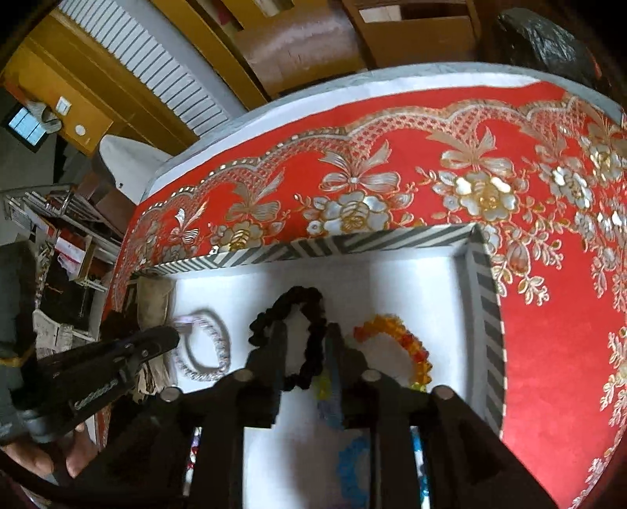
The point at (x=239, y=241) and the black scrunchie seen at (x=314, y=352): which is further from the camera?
The point at (x=239, y=241) is more distant.
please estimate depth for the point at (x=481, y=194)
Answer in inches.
5.4 in from the camera.
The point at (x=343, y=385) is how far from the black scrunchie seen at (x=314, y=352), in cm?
They're about 6.0 cm apart.
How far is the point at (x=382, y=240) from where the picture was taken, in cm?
That's 12.7 cm.
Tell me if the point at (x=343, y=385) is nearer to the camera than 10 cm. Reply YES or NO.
YES
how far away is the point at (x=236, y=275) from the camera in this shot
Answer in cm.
Somewhere near 19.6 cm.
